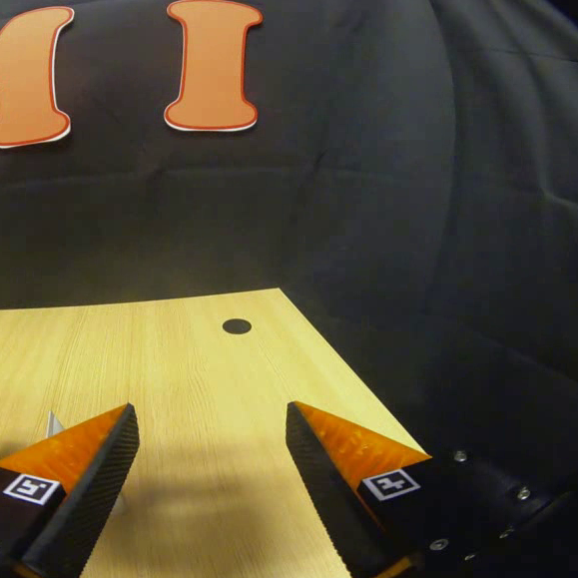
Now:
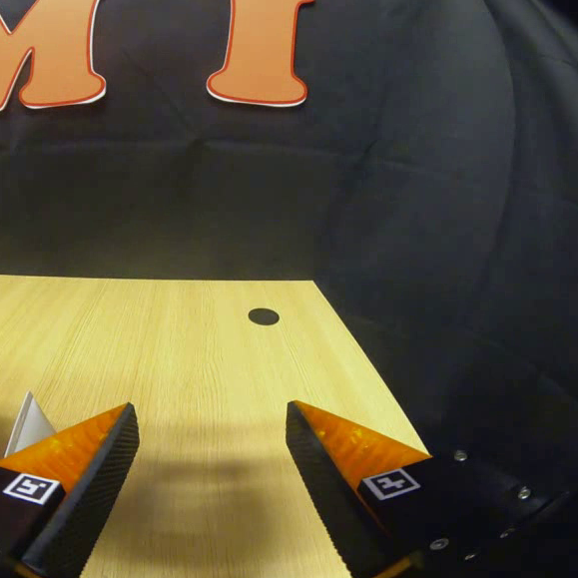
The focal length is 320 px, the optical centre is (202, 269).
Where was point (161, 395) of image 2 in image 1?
[154, 405]
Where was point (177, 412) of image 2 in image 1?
[171, 419]
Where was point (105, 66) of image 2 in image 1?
[67, 102]
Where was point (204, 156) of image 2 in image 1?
[166, 183]
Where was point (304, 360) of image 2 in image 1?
[281, 364]
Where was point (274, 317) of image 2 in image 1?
[246, 326]
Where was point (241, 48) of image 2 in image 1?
[194, 77]
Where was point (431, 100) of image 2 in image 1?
[376, 108]
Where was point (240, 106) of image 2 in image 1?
[196, 133]
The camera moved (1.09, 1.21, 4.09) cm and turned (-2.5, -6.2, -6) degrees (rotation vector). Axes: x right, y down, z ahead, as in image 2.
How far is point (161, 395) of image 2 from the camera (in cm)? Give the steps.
Match in image 1: (154, 405)
Lens distortion: too large to triangulate
Depth ≈ 37.2 cm
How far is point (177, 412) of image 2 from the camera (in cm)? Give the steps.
Match in image 1: (171, 419)
Lens distortion: too large to triangulate
Depth ≈ 34.4 cm
